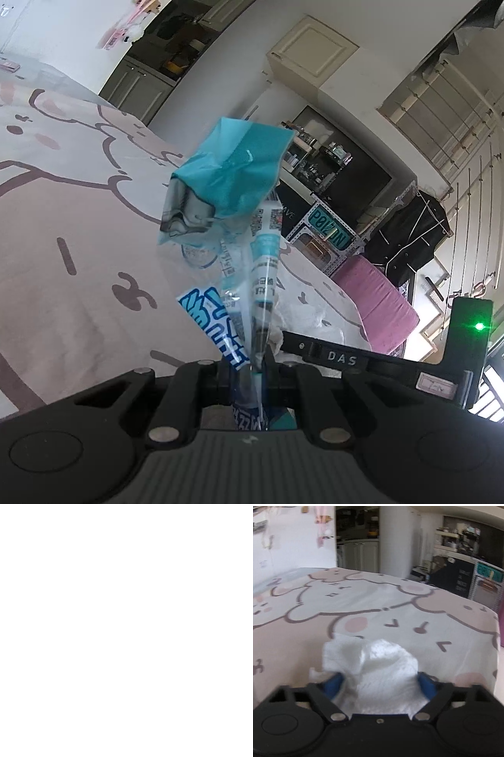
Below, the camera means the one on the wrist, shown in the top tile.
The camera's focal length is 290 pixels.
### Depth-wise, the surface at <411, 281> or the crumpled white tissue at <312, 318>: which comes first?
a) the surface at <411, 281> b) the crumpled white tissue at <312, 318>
b

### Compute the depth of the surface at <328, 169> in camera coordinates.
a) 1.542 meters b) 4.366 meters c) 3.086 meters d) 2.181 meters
d

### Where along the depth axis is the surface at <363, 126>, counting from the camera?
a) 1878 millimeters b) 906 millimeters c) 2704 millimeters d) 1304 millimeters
a

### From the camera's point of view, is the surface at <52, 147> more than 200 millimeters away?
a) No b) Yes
b

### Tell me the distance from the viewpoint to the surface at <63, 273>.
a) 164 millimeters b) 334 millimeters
a

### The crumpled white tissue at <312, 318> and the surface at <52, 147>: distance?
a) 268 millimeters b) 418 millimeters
b

